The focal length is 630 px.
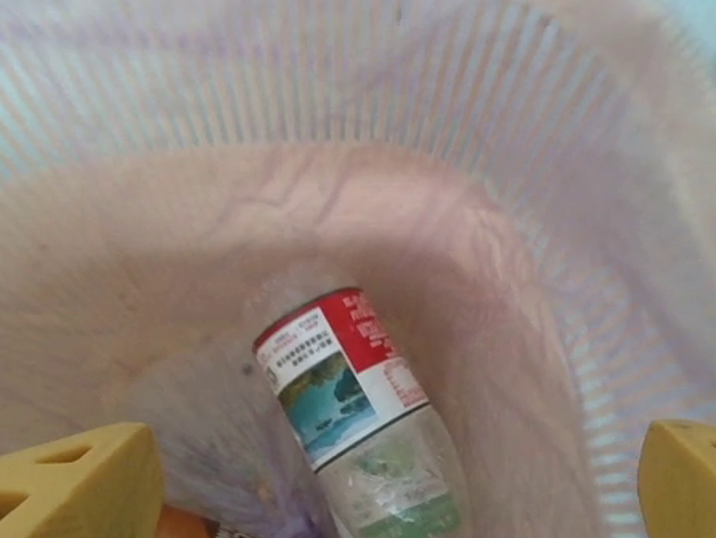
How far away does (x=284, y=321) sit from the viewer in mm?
293

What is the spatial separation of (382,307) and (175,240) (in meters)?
0.11

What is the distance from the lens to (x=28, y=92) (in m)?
0.19

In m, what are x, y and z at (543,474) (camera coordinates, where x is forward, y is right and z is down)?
(0.236, 0.069, 0.076)

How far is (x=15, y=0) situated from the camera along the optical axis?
6.43 inches

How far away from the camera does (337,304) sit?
29.5 cm

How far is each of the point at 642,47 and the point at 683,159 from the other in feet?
0.09

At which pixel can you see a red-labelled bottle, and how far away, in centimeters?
(349,394), 27.9 centimeters

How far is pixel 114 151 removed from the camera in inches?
8.91

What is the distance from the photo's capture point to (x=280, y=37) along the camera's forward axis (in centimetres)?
18.7

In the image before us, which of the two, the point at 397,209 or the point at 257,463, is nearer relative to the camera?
the point at 397,209

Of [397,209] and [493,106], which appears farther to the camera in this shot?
[397,209]

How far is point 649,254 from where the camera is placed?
15.0 centimetres

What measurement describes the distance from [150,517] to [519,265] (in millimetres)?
164

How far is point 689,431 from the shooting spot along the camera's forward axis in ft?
0.28

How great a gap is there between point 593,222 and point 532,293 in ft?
0.18

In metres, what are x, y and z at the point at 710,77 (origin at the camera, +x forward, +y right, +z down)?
(0.130, 0.077, -0.042)

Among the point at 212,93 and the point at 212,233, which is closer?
the point at 212,93
